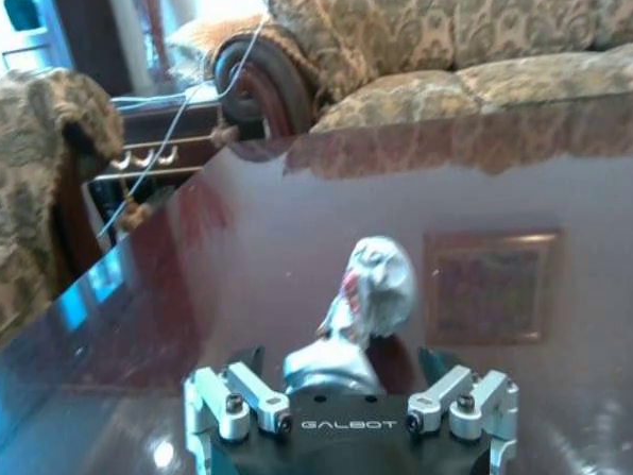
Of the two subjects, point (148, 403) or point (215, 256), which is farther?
point (215, 256)

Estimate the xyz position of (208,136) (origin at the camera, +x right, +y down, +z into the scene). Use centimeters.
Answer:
(-39.5, -27.7, 126.7)

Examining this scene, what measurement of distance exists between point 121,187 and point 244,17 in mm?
761

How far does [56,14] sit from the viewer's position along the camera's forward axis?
171.8 centimetres

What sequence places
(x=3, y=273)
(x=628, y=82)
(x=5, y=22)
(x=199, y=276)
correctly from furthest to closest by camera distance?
(x=5, y=22) → (x=628, y=82) → (x=3, y=273) → (x=199, y=276)

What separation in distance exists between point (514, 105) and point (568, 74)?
0.18 m

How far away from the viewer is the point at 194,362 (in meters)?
0.25

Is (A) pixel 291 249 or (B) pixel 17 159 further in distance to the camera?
(B) pixel 17 159

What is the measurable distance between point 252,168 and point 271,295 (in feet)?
1.07

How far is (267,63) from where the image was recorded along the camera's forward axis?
1092mm

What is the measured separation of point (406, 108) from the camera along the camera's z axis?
1040 mm

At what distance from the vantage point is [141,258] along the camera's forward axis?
0.39 metres

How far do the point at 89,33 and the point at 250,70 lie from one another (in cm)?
137.6

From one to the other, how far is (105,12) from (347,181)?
2157 mm

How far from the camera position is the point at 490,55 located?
4.610ft

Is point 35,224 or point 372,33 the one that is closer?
point 35,224

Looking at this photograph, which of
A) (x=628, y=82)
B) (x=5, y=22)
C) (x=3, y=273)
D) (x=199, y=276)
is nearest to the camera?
(x=199, y=276)

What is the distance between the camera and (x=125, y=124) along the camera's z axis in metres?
1.34

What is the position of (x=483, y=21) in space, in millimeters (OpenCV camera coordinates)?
(684, -661, 1401)

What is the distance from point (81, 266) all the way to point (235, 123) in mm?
586

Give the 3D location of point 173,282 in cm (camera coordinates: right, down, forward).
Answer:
(-14.4, 3.4, 34.6)

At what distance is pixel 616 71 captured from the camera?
36.76 inches

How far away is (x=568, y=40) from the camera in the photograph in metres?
1.34
